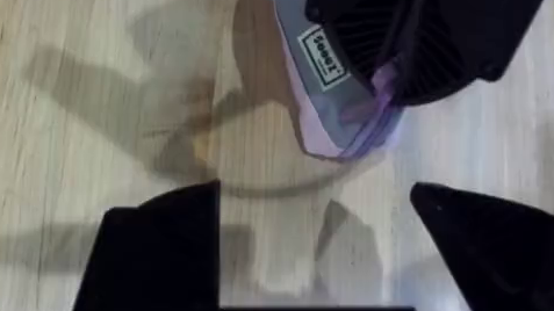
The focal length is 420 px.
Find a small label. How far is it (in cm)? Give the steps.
Location: (330, 71)
Endpoints: (306, 31), (337, 84)
Size in the image = √((337 - 306)² + (84 - 31)²) = 61 px
True size ≈ 4.0 cm
Depth = focal length × true size / size in the image = 420 × 4.0 / 61 = 27.5 cm
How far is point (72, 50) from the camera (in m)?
0.289
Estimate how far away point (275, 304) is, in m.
0.276
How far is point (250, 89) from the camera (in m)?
0.305
